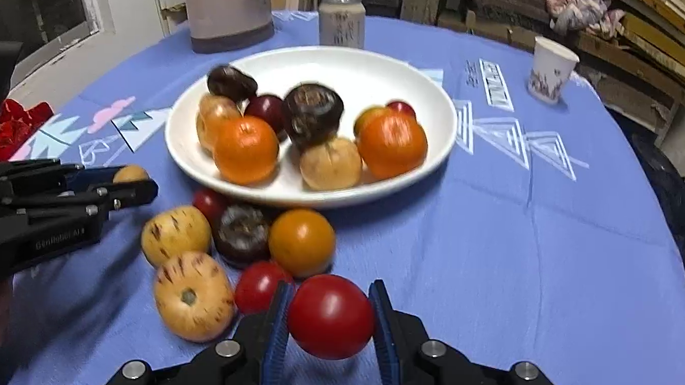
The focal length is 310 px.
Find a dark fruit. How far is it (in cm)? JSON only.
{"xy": [242, 232], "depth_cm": 18.2}
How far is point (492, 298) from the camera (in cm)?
17.1
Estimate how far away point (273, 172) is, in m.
0.233
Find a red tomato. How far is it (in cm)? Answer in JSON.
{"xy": [331, 316], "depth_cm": 9.7}
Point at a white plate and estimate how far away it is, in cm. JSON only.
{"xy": [375, 67], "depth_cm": 32.7}
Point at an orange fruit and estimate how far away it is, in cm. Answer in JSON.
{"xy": [302, 242], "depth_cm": 16.5}
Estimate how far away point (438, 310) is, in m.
0.168
